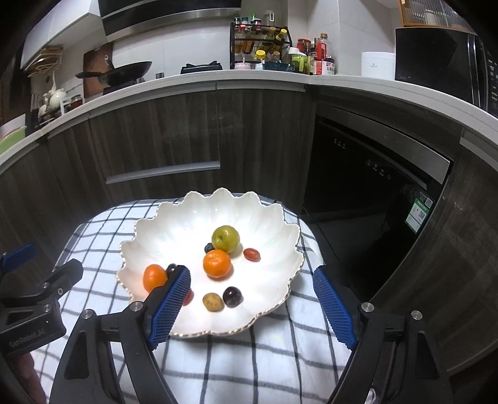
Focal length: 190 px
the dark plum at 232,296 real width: 3cm.
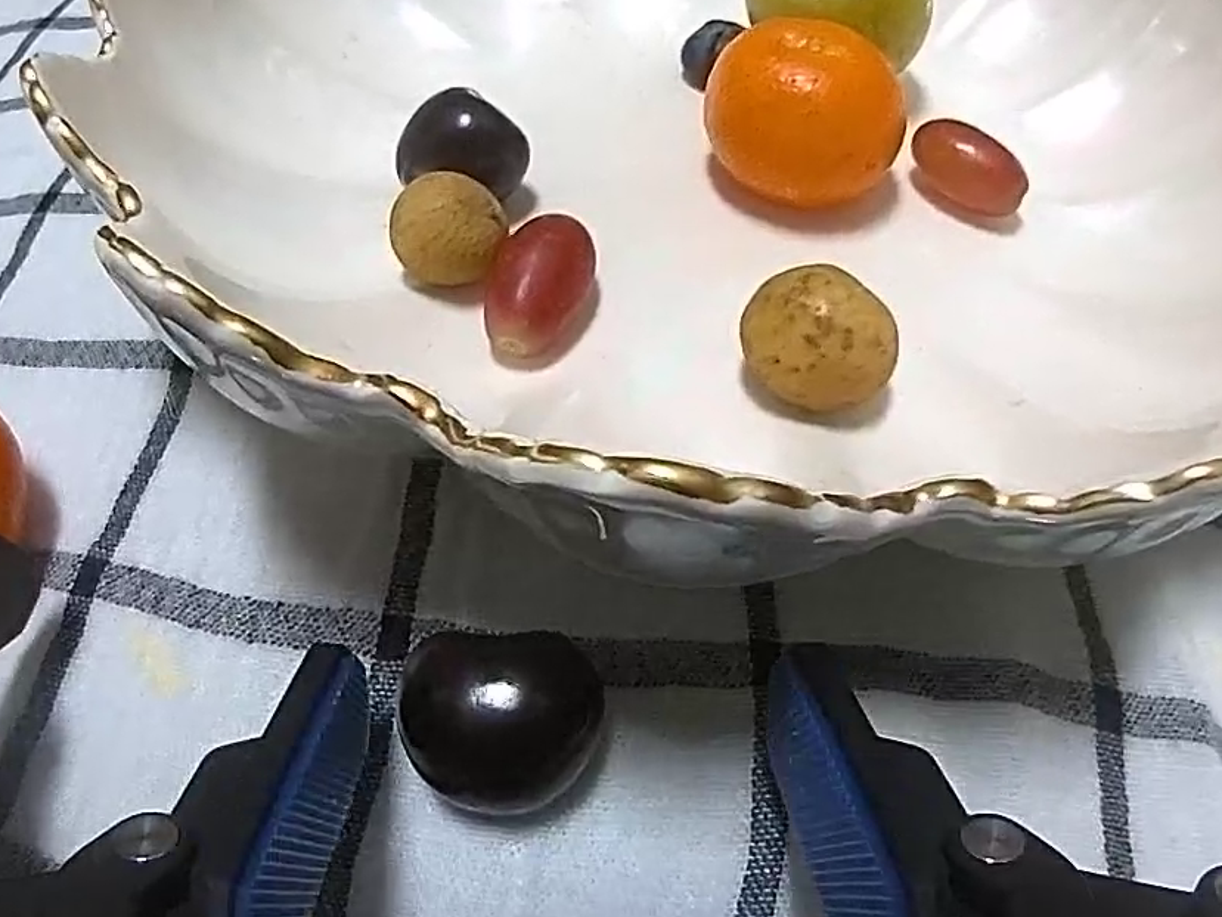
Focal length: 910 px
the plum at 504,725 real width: 3cm.
